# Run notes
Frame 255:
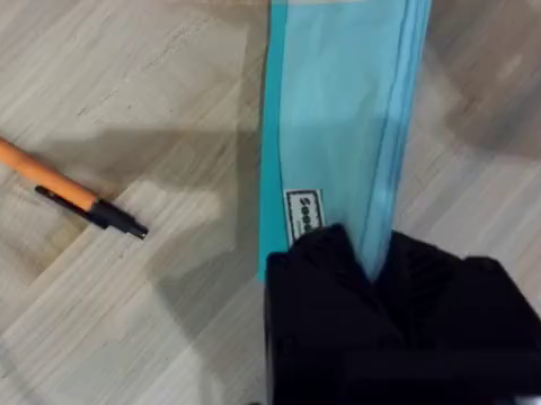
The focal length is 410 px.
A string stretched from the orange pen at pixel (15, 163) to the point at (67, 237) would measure 0.048 meters.
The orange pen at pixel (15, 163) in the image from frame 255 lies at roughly 0.218 meters from the camera.
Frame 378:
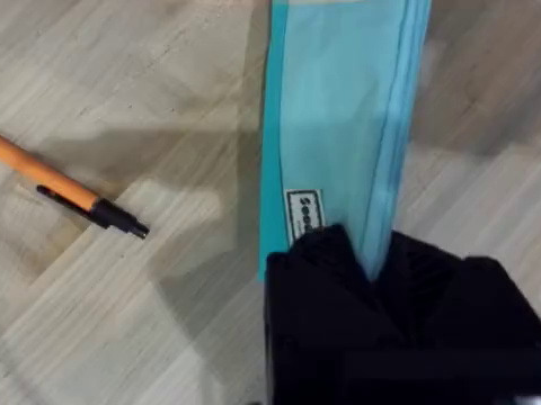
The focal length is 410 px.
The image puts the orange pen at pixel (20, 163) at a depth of 0.219 meters.
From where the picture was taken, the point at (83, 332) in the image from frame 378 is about 0.234 meters away.
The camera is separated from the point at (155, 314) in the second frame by 0.242 meters.
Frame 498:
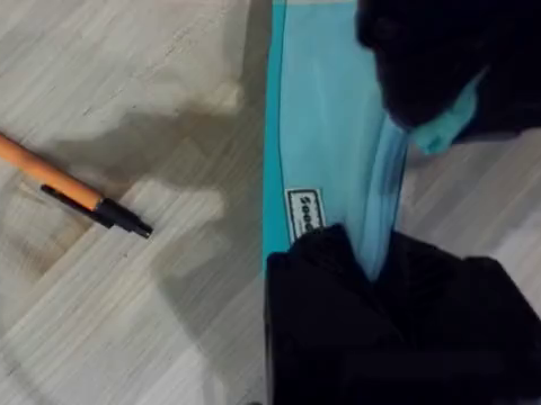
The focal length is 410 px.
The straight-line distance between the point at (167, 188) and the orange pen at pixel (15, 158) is 0.082 meters.
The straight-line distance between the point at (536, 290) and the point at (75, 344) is 0.310 meters.
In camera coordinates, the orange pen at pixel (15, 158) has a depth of 0.219 meters.
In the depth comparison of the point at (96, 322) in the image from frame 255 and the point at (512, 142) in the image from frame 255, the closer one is the point at (96, 322) in the image from frame 255.
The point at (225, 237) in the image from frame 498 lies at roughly 0.250 meters from the camera.
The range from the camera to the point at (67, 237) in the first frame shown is 0.231 meters.
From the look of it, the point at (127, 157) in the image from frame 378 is 0.237 meters from the camera.
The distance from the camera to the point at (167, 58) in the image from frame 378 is 0.240 meters.
